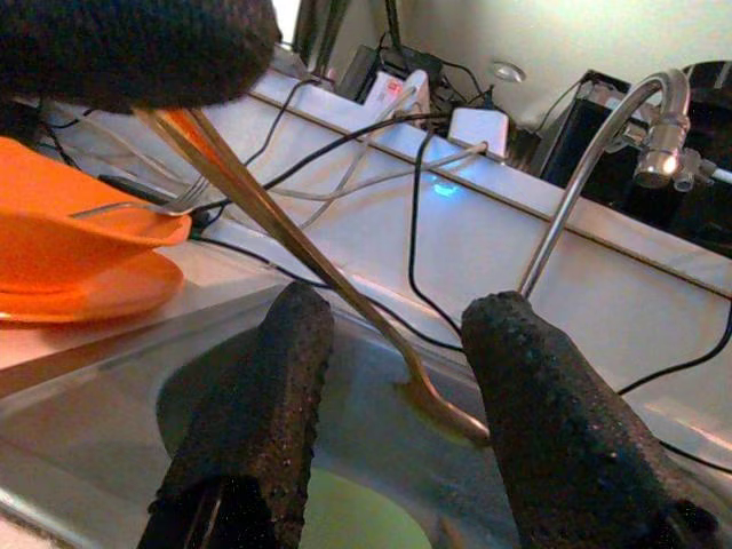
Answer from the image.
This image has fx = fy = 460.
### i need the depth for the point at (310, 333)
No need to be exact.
8 cm

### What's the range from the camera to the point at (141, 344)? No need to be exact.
27 cm

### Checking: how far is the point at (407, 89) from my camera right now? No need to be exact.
56 cm

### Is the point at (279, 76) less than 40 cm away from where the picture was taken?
no

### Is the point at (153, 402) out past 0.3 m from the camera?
no

